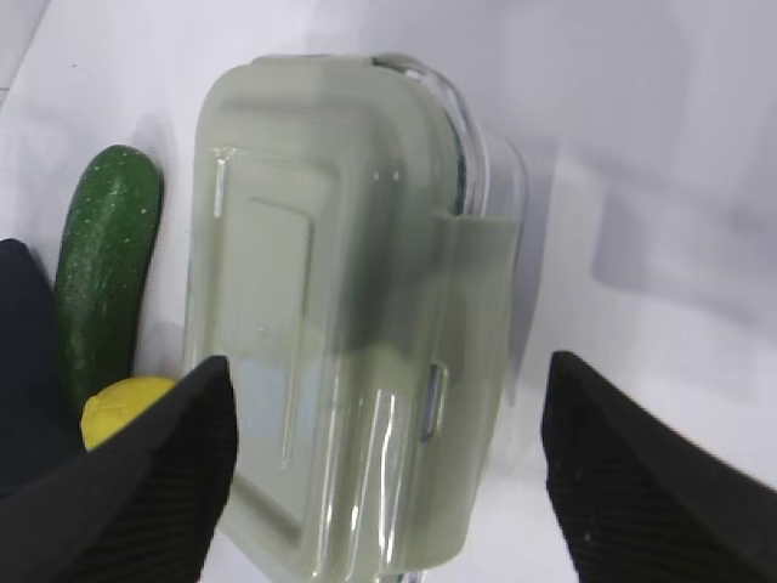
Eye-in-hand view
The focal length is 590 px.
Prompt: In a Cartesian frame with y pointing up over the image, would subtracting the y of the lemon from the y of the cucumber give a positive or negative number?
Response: Positive

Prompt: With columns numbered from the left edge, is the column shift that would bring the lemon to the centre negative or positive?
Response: Positive

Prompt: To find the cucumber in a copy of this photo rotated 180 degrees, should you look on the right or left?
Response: Right

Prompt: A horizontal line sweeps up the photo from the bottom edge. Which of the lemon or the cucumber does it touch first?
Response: The lemon

